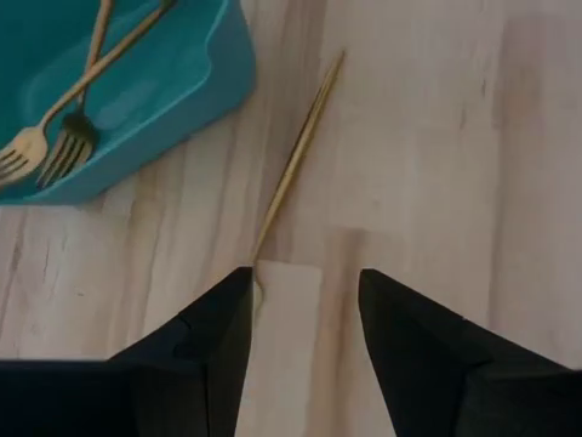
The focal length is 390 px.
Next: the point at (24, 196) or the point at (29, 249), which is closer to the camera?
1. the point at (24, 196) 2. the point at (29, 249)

1

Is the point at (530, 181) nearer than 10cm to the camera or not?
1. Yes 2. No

2

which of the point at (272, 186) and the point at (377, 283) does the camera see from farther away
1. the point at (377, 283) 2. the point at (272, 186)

2

